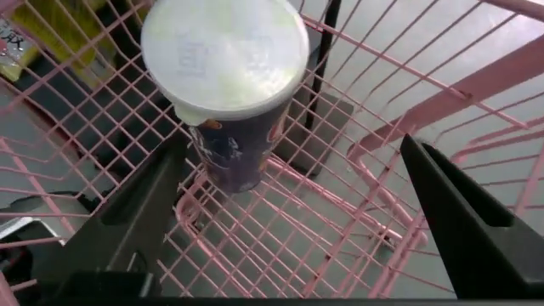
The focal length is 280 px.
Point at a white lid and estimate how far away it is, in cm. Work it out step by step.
Position in the image: (225, 48)
Edge pixels: (145, 62), (306, 62)
Span in the image = 306 - 145 = 161 px
Real span ≈ 7.3 cm
Distance = focal length * real span / span in the image = 280 * 7.3 / 161 = 12.7 cm
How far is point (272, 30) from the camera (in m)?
0.135
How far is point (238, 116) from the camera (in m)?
0.125
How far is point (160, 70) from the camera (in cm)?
12.0
